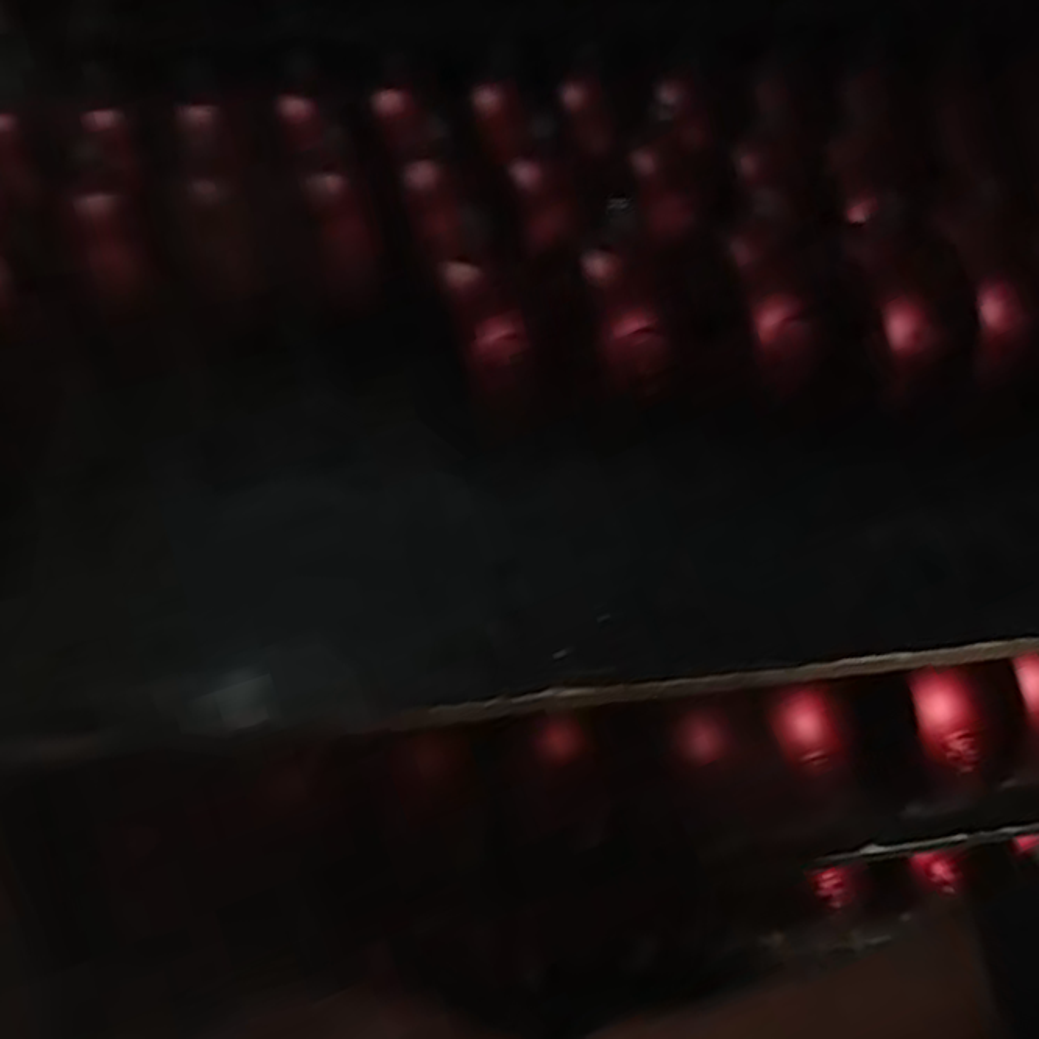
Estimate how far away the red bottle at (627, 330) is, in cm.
61.9
